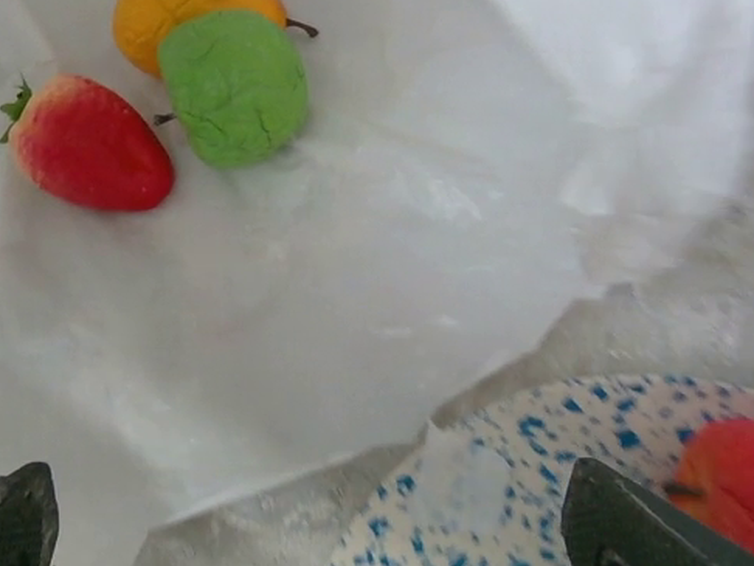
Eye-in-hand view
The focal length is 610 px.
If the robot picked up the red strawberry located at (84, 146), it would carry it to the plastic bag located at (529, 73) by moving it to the right in the frame.
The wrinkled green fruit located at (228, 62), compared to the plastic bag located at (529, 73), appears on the left side in the image.
